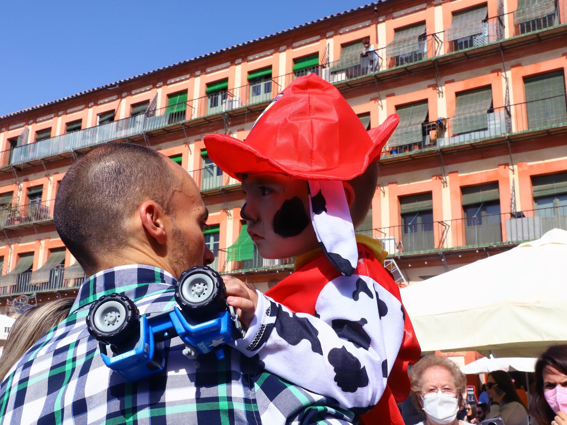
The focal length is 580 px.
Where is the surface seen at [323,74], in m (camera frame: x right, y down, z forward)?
(1.81, -6.15, 25.79)

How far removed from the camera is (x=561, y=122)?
808 inches

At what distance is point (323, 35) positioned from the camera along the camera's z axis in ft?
87.7

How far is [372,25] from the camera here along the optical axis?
83.2 ft

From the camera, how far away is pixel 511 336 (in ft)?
15.6

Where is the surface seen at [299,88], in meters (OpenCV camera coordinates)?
(0.06, -0.47, 2.20)

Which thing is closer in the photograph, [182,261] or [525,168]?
[182,261]

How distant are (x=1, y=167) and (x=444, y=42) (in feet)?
86.2

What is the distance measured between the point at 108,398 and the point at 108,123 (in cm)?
3208

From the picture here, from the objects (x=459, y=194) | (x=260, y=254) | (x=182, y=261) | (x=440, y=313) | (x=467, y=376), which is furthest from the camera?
(x=459, y=194)

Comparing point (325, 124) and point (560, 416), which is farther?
point (560, 416)

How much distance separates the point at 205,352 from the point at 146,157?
2.58 feet

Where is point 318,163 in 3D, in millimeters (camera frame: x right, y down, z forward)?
(115, -162, 1912)

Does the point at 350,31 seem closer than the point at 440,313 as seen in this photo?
No

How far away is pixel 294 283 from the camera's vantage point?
179 cm

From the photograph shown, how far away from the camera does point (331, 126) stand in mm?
1985

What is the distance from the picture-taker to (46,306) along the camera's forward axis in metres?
2.85

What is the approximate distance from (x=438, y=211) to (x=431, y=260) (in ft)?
6.52

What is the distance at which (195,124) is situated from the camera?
28.8 meters

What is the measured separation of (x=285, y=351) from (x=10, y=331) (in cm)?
206

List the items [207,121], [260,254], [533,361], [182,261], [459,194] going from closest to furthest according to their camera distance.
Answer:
[182,261]
[260,254]
[533,361]
[459,194]
[207,121]

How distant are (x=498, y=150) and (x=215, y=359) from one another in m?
21.9

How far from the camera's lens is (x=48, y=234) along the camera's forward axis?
107 feet
